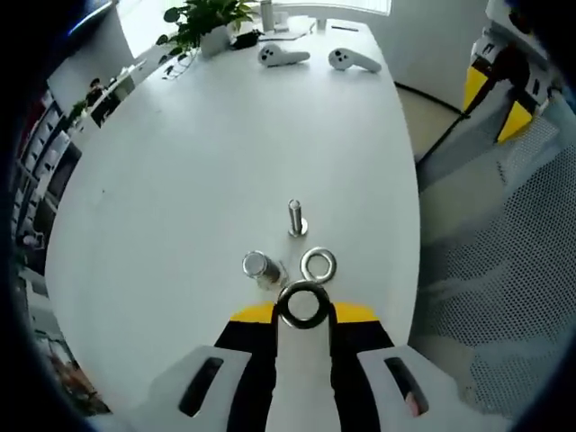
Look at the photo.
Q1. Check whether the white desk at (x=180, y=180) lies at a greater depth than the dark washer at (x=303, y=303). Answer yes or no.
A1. Yes.

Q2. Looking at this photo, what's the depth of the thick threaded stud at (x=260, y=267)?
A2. From where the picture was taken, the thick threaded stud at (x=260, y=267) is about 12 cm away.

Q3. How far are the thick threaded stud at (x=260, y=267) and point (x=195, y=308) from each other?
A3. As the crow flies, the thick threaded stud at (x=260, y=267) to point (x=195, y=308) is 12 cm.

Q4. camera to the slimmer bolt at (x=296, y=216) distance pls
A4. In this image, the depth of the slimmer bolt at (x=296, y=216) is roughly 16 cm.

